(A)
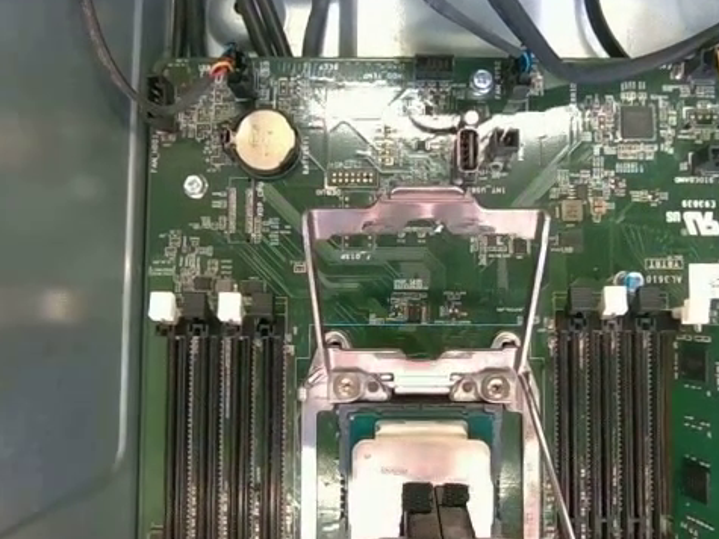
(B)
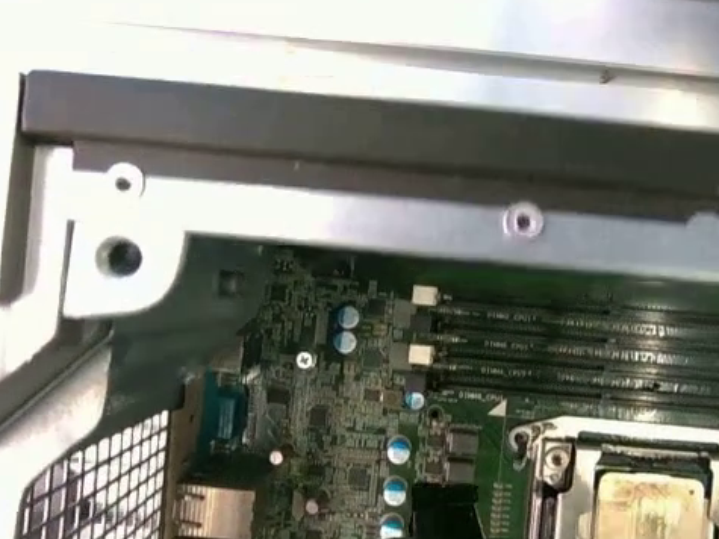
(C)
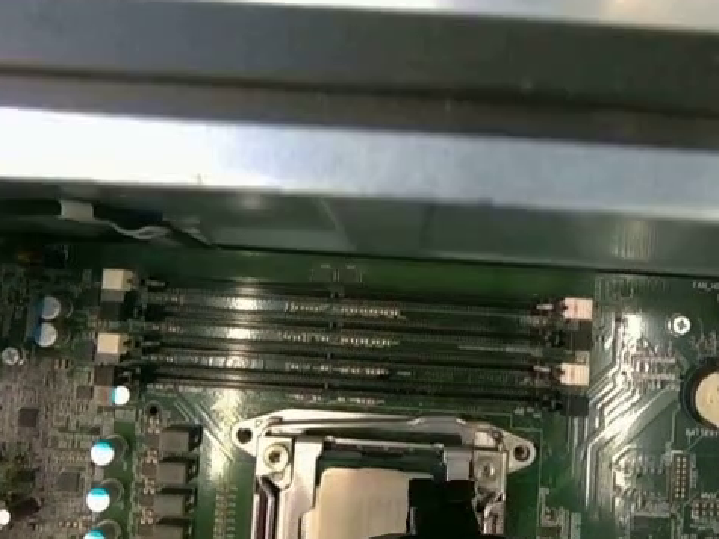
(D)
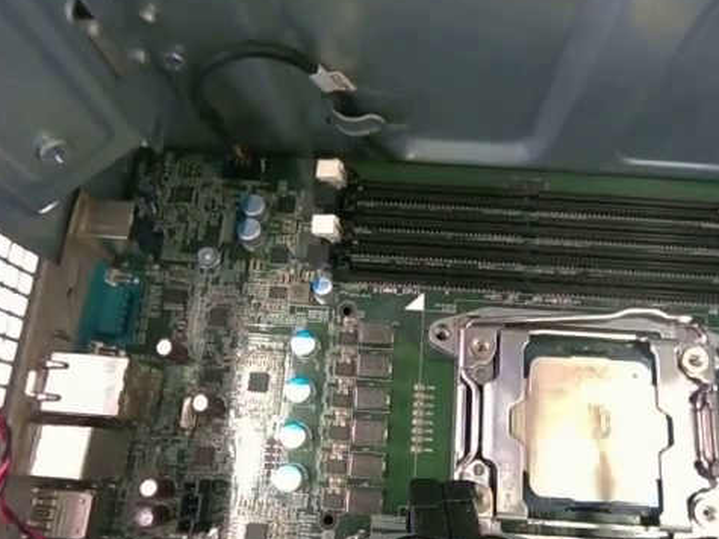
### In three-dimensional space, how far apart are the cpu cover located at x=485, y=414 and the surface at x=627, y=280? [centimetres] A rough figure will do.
~7 centimetres

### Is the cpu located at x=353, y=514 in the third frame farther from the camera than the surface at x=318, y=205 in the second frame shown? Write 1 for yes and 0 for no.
1

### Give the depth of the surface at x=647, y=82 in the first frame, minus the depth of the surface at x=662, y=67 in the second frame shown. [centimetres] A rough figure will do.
-5 centimetres

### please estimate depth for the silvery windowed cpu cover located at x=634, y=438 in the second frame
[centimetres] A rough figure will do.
~21 centimetres

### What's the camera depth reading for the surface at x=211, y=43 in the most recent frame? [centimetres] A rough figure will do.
~17 centimetres

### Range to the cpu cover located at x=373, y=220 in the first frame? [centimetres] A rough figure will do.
~19 centimetres

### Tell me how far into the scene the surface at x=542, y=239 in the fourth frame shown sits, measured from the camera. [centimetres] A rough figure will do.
~20 centimetres

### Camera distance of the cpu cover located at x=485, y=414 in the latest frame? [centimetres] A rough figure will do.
~18 centimetres

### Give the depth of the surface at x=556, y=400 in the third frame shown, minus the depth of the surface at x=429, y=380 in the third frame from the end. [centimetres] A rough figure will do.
-3 centimetres

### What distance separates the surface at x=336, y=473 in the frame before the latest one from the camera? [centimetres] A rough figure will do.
~20 centimetres

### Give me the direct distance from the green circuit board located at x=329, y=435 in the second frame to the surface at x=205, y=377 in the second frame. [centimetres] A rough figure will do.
~5 centimetres

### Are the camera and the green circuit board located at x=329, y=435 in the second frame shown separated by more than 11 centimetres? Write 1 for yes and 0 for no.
1

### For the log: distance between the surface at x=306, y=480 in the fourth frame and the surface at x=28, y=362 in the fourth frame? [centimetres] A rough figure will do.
~9 centimetres

